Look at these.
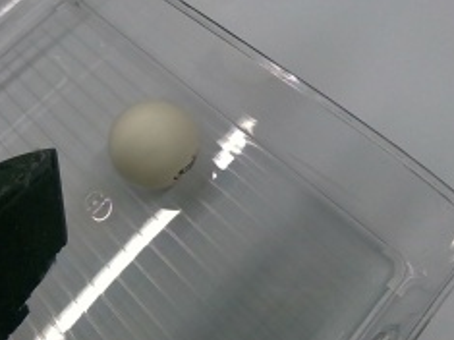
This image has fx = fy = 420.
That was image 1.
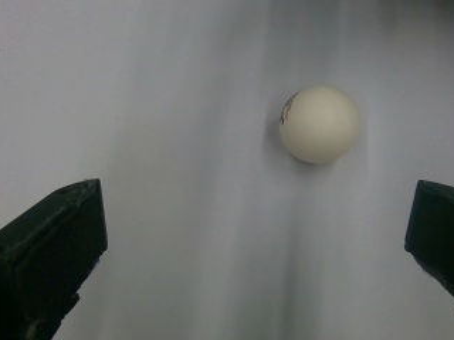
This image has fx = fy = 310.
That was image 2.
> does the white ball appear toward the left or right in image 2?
right
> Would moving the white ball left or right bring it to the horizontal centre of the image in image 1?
right
